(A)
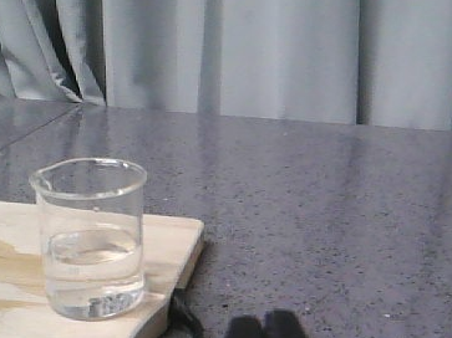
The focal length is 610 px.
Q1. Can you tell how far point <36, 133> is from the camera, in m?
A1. 0.613 m.

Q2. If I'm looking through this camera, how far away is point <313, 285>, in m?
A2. 0.341 m.

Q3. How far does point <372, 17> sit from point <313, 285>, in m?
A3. 0.422 m.

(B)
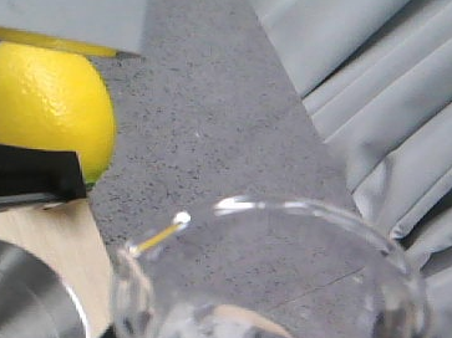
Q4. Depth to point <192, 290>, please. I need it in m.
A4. 0.117 m.

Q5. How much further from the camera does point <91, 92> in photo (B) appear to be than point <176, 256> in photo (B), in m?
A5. 0.206 m.

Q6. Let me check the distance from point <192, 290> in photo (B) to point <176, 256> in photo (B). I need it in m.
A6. 0.008 m.

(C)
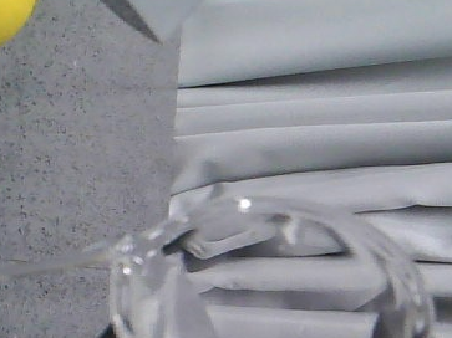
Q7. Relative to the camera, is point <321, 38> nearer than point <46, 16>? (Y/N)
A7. N.

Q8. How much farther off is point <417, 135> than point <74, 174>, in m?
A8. 0.090 m.

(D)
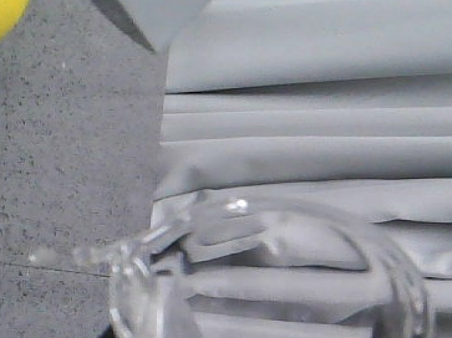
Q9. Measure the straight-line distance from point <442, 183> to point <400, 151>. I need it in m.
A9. 0.050 m.

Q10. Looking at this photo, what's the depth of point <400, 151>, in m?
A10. 0.573 m.

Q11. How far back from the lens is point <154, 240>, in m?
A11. 0.106 m.

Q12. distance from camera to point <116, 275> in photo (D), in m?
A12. 0.103 m.

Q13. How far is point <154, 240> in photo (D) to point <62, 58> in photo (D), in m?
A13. 0.398 m.

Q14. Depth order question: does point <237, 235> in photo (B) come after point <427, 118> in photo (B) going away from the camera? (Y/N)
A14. N.

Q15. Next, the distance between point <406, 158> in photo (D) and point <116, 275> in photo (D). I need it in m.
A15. 0.510 m.

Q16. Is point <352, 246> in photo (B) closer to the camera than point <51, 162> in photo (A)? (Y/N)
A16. Y.

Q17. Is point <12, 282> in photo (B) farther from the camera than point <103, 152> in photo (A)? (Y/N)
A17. N.

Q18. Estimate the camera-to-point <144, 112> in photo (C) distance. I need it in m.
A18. 0.590 m.

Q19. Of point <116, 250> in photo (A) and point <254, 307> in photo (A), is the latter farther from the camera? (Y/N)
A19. Y.

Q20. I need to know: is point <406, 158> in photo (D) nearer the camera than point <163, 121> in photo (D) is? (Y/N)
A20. Y.

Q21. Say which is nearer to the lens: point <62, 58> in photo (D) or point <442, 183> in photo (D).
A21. Point <62, 58> in photo (D).

